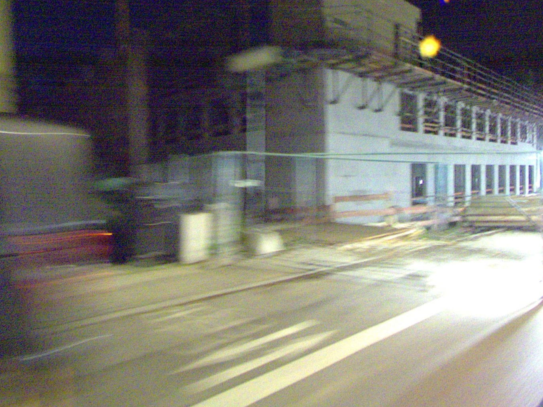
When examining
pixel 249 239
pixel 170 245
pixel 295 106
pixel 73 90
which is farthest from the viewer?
pixel 295 106

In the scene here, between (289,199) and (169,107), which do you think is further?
(169,107)

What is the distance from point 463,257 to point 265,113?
14.8m

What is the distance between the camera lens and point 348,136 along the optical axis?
19779 millimetres

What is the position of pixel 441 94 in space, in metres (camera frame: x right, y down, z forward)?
(11.35, -7.06, 26.82)

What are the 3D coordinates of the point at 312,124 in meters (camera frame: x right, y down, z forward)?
(1.97, -3.70, 19.19)

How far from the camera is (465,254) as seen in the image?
8814 millimetres

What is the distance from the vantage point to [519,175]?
40.5 meters

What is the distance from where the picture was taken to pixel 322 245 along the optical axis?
30.3 feet

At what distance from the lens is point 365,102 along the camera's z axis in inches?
794

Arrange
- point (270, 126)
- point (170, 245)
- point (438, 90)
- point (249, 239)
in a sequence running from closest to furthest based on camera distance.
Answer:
1. point (170, 245)
2. point (249, 239)
3. point (270, 126)
4. point (438, 90)

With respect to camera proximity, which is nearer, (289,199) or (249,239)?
(249,239)

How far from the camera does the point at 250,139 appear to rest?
73.7 ft

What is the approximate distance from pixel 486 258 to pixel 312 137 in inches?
466

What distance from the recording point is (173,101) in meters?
26.9

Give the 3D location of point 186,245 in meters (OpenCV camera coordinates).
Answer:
(-1.56, 0.73, 7.23)

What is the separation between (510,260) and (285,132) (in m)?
13.7

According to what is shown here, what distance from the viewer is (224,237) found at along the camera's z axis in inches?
288

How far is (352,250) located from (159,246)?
421cm

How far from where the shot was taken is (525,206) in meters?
14.4

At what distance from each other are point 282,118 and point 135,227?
1486cm

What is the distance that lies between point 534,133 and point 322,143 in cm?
3639

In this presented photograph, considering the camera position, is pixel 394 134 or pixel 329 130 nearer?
pixel 329 130
